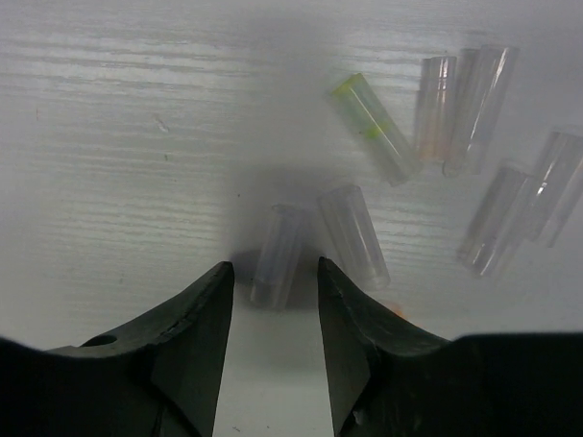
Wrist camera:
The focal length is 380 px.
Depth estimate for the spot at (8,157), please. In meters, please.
0.139 m
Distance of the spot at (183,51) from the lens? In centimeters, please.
12.6 cm
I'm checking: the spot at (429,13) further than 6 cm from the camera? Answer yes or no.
yes
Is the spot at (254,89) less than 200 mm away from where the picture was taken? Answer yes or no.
yes
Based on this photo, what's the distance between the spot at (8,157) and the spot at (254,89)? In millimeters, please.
95 mm
